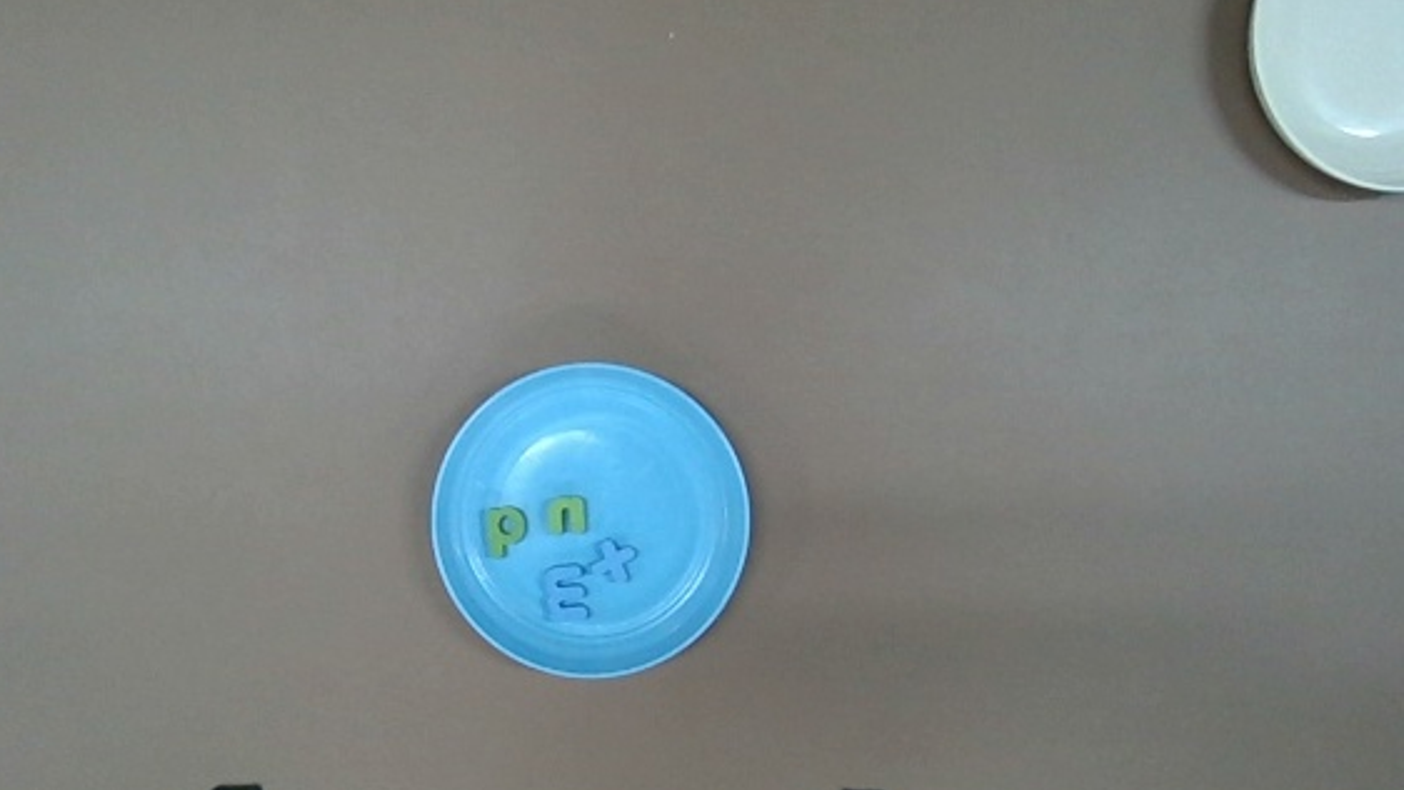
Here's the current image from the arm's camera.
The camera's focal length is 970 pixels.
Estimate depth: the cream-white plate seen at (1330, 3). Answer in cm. 61.4 cm from the camera.
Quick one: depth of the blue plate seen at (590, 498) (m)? It's roughly 0.629 m from the lens.
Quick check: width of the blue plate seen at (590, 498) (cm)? 19.9 cm wide.
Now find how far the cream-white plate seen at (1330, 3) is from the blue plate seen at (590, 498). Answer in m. I get 0.569 m.
